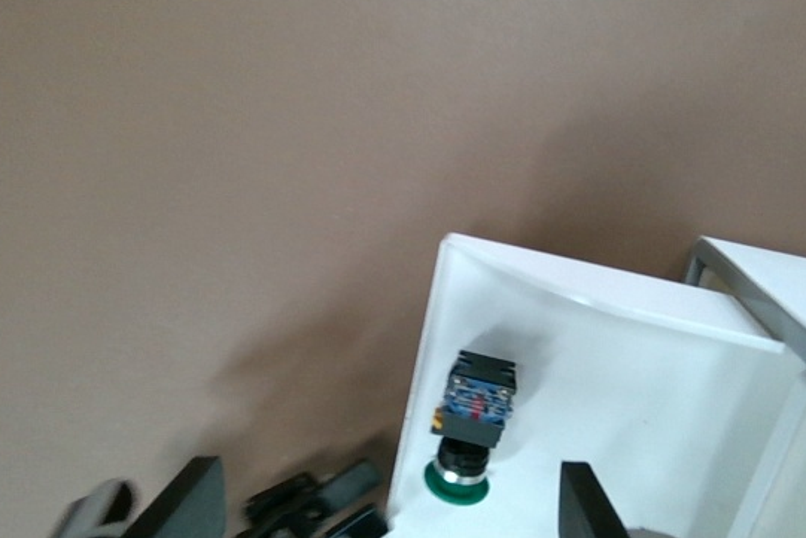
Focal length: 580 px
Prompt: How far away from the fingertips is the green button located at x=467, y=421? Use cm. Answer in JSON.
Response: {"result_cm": 14.6}

